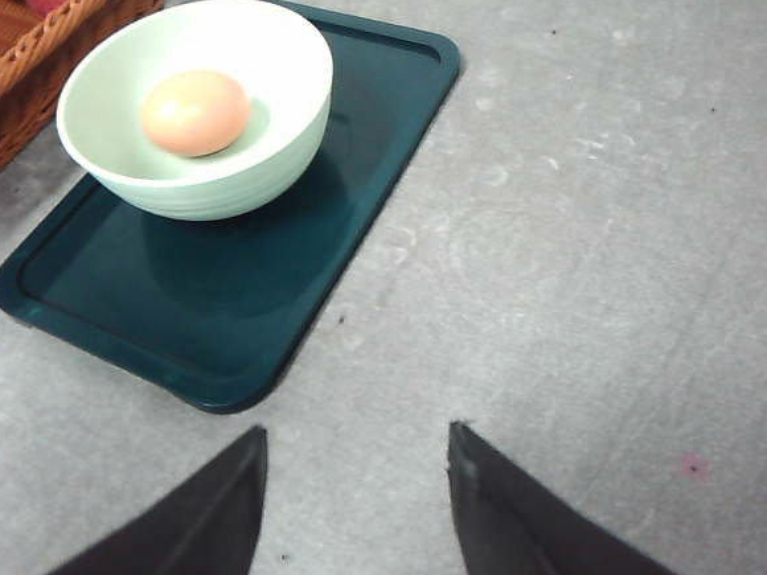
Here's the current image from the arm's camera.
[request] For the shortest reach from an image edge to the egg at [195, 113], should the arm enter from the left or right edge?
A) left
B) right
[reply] A
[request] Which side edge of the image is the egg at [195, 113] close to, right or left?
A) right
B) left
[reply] B
